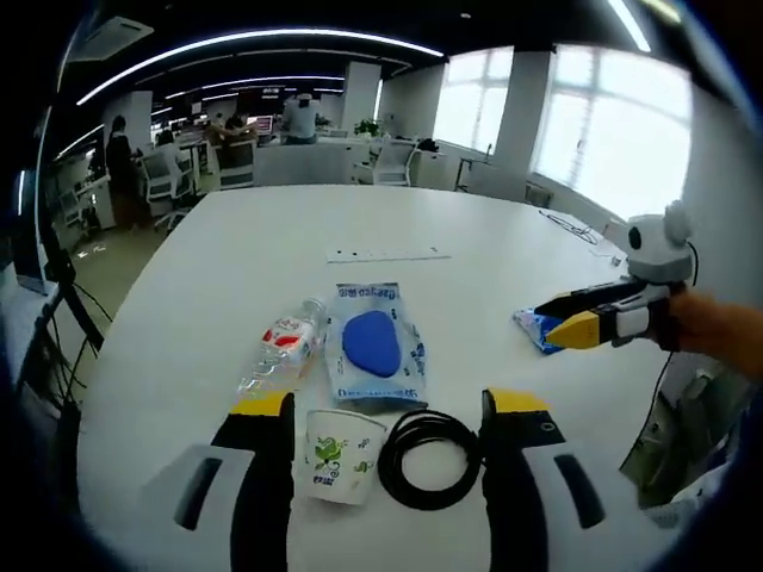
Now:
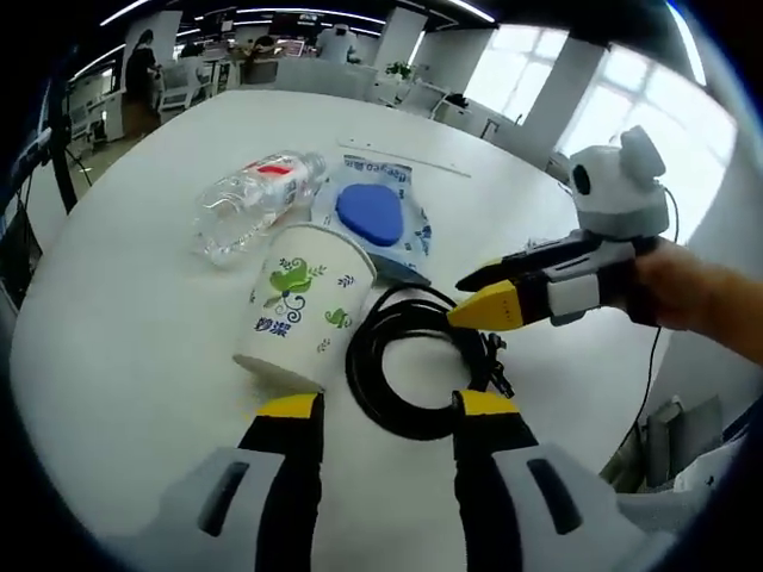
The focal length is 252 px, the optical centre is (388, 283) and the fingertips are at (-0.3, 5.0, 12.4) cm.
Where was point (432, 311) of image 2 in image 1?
[436, 423]
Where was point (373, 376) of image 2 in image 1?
[396, 479]
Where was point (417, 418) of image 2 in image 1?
[434, 497]
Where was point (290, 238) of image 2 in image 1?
[322, 419]
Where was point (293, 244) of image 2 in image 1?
[323, 424]
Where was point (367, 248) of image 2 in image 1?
[374, 386]
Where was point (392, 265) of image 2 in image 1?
[397, 401]
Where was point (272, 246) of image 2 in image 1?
[308, 423]
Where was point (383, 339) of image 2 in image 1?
[401, 450]
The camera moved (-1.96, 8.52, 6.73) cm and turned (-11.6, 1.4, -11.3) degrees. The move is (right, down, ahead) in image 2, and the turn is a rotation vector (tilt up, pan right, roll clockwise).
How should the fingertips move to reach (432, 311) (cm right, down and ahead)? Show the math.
Match in image 1: (436, 423)
Lens distortion: too large to triangulate
Estimated depth ≈ 20.0 cm
Right of the camera = (x - centre x) · depth / focal length = (432 - 388) · 20.0 / 252 = 3.5 cm
Down from the camera = (y - centre y) · depth / focal length = (311 - 283) · 20.0 / 252 = 2.2 cm
From the fingertips = (right, down, depth) - fingertips = (3.5, 2.2, 20.0) - (-0.3, 5.0, 12.4) = (3.8, -2.8, 7.6) cm
Between the fingers? no
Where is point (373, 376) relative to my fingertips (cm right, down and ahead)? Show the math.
Match in image 1: (396, 479)
Lens distortion: too large to triangulate
Estimated depth ≈ 15.3 cm
Right of the camera ≈ -1.0 cm
Down from the camera ≈ 5.9 cm
From the fingertips = (right, down, depth) - fingertips = (-1.0, 5.9, 15.3) - (-0.3, 5.0, 12.4) = (-0.7, 0.9, 2.9) cm
Between the fingers? no
